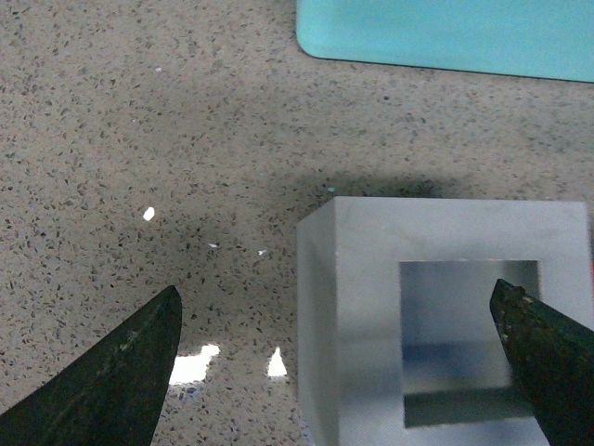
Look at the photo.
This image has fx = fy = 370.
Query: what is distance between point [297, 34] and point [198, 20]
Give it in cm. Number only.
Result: 5.3
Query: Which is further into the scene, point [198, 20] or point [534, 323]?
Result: point [198, 20]
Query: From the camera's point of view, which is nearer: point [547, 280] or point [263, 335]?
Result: point [547, 280]
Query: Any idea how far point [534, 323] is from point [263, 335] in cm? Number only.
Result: 12.4
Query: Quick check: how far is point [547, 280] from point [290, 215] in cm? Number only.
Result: 11.2
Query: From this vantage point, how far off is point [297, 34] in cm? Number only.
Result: 18.9
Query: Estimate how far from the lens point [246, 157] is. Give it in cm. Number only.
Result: 18.8
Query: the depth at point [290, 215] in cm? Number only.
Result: 18.9
